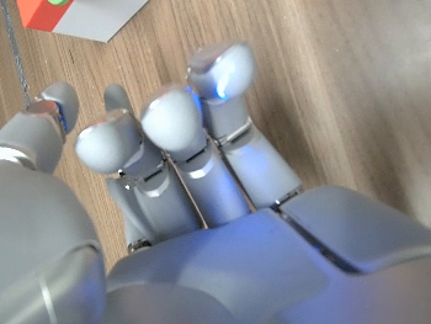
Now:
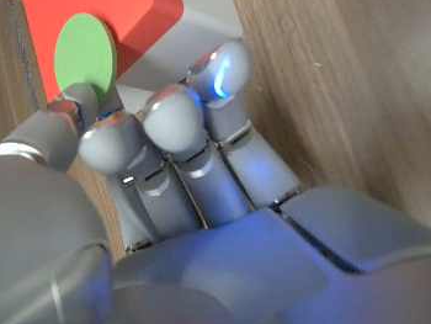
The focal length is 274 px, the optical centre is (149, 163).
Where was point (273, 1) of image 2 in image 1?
out of view
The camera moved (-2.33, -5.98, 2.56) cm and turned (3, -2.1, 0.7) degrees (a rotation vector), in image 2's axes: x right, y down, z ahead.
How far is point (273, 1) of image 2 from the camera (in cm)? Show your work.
In image 1: out of view, so can't triangulate
Estimated depth ≈ 16.0 cm
